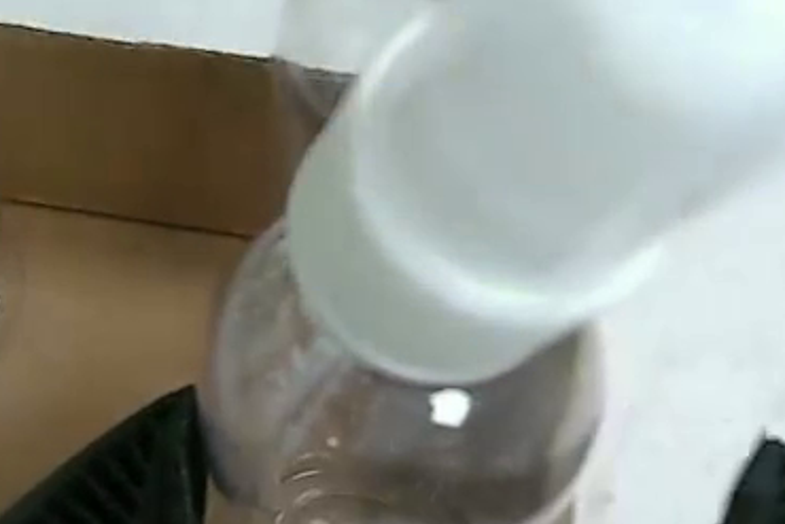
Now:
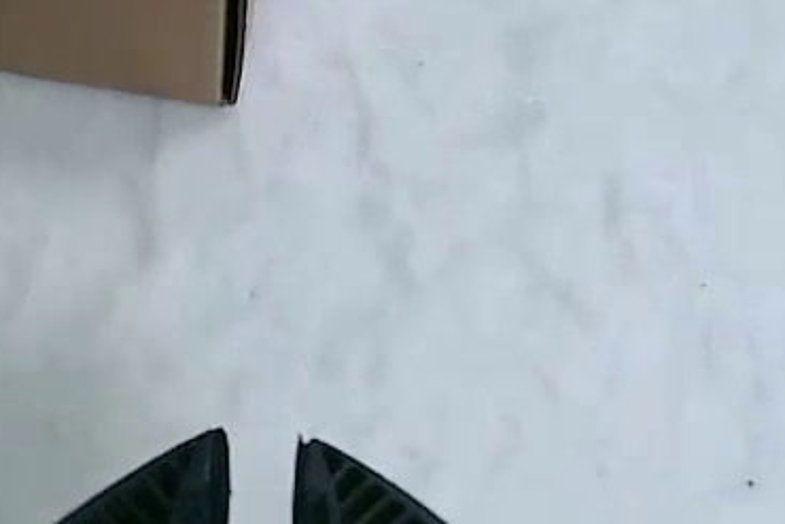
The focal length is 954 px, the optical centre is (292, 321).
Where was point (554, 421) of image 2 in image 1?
out of view
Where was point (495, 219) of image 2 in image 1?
out of view
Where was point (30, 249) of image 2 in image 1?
out of view
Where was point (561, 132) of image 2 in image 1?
out of view
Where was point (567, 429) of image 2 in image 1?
out of view
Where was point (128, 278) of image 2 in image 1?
out of view
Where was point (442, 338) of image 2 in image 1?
out of view
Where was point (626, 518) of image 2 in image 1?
out of view
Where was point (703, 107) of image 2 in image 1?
out of view
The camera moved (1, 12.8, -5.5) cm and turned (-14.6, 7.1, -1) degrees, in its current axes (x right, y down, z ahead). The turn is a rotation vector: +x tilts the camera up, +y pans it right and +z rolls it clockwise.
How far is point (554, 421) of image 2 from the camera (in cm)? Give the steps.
In image 1: out of view, so can't triangulate
Depth by eye ≈ 20.4 cm
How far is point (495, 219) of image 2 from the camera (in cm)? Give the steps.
In image 1: out of view, so can't triangulate
Depth by eye ≈ 21.7 cm
